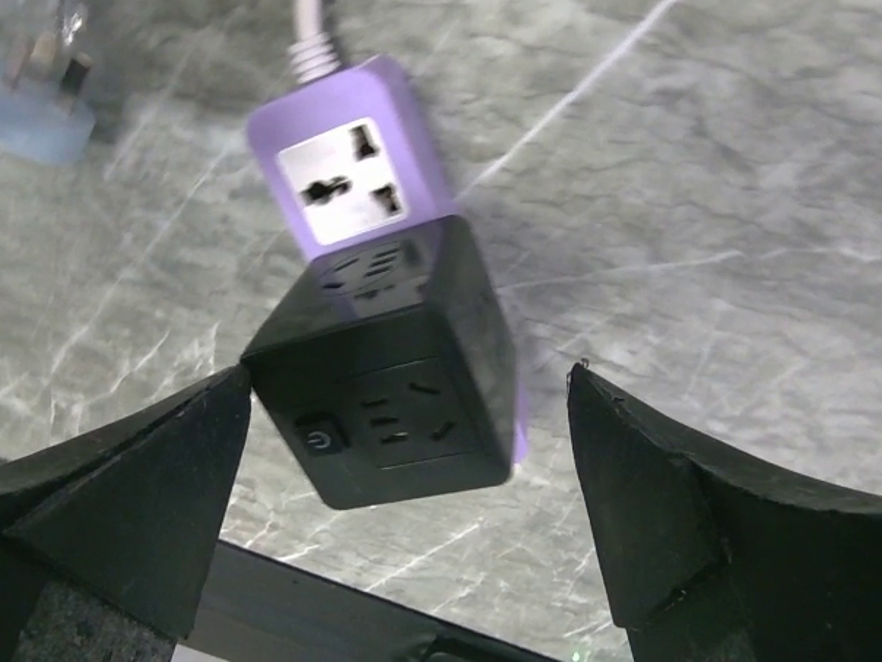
### Would the fingertips move past the purple socket strip at (342, 167) with the gripper advancing 0.1 m?
yes

### Which direction in the image should the purple socket strip at (342, 167) move to be in line with the gripper? Say right or left.
right

### Camera directions only: what left/right, up/down and forward/back move takes the purple socket strip at (342, 167) to the black cube plug at (393, 363)? (Unit: m) No need to be exact.
right by 0.02 m; down by 0.06 m; back by 0.04 m

